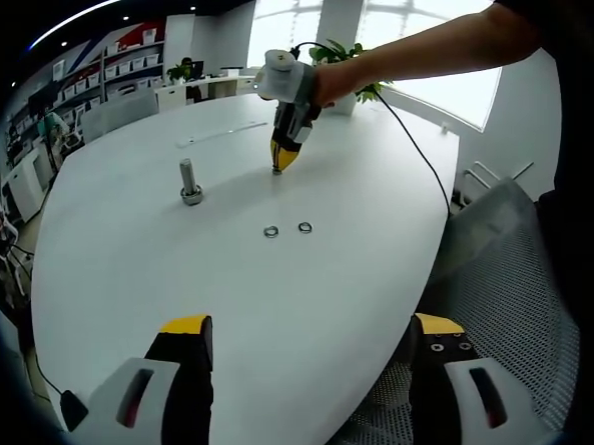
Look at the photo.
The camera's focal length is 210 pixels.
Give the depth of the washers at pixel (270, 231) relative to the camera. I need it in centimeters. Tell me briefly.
Measured from the camera, the washers at pixel (270, 231) is 26.8 cm away.
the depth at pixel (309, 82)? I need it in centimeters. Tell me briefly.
The range from the camera to pixel (309, 82) is 24.3 cm.
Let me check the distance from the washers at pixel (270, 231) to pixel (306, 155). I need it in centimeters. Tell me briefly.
The actual distance between the washers at pixel (270, 231) and pixel (306, 155) is close to 25.3 cm.
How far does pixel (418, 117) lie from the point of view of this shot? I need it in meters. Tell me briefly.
The distance from the camera to pixel (418, 117) is 1.437 m.
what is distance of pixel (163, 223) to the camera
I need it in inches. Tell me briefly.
The range from the camera to pixel (163, 223) is 10.1 in.
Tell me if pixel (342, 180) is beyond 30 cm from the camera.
Yes.
